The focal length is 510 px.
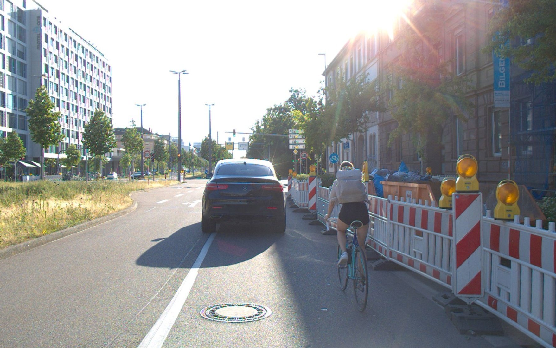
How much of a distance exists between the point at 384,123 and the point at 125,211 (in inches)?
889

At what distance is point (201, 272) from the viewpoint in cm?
753

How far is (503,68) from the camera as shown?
51.7ft

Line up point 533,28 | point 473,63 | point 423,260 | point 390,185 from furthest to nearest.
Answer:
point 473,63, point 390,185, point 533,28, point 423,260

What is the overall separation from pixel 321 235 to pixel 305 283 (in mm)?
5058

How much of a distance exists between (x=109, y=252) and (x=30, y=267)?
1.49 m

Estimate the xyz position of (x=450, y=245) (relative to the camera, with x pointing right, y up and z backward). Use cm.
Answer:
(200, -78, -593)

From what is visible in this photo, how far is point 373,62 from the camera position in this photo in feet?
127

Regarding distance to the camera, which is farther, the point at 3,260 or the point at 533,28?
the point at 533,28

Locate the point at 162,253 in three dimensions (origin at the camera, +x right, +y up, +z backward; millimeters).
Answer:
(-2079, -1351, -9175)

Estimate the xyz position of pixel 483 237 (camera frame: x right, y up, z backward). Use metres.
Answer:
(2.05, -0.60, -5.13)

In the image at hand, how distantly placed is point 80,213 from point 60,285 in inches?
331

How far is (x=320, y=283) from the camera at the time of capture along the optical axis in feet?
22.7

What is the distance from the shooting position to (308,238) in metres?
11.4

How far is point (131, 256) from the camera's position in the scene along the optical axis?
28.9ft

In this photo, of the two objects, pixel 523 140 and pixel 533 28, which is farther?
pixel 523 140

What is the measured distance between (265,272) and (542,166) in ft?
32.9

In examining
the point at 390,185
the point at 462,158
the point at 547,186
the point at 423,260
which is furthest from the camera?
the point at 462,158

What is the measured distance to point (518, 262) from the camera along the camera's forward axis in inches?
188

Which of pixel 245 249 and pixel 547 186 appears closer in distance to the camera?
pixel 245 249

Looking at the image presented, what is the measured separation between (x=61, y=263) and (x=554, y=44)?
9.57 m

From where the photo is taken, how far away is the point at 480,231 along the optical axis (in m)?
5.29

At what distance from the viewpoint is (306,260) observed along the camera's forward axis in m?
8.65
